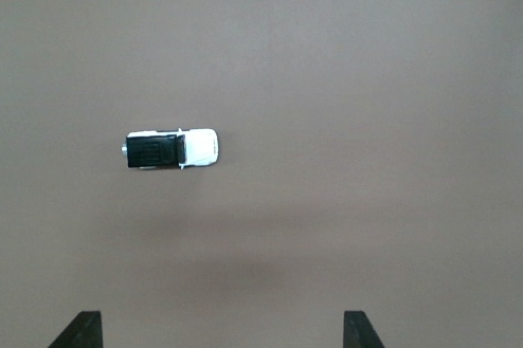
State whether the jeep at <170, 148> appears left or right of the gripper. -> left
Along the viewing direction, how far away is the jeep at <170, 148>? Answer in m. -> 0.566
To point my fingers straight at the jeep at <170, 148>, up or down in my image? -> up
